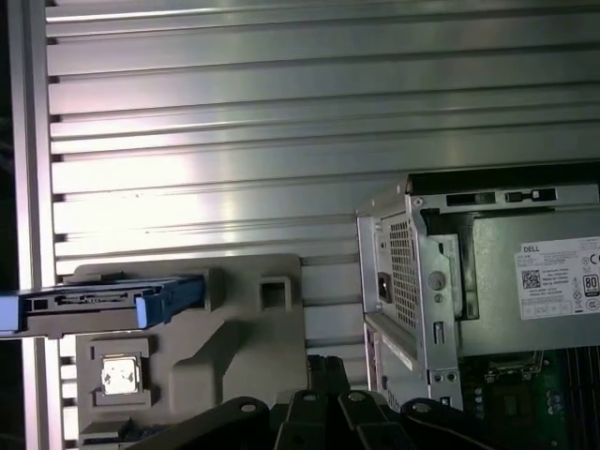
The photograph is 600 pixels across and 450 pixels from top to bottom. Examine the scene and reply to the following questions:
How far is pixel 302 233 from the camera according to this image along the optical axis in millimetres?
365

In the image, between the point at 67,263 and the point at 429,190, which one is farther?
the point at 67,263

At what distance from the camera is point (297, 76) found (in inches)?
14.61

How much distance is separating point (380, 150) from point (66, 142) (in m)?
0.313

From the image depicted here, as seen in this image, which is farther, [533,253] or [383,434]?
[533,253]

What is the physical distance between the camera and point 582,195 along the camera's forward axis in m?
0.199

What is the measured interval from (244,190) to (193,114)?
9.2 centimetres

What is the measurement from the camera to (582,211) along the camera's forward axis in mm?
208

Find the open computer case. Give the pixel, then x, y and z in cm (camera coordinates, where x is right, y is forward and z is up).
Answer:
[412,253], at (6.1, 19.9, -1.3)

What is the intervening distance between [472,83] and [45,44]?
1.417 ft

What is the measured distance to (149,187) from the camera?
14.35 inches

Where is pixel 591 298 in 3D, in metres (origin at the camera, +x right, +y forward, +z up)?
(0.164, 0.207, -0.039)

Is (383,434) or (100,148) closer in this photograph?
(383,434)

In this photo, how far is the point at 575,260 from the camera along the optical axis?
20.7 cm

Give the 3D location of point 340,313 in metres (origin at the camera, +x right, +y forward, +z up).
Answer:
(0.040, 0.361, -0.082)

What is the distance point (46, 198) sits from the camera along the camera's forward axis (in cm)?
36.2

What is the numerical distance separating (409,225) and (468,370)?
21.6 cm

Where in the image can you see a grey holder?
(234, 337)

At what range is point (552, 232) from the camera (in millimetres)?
207
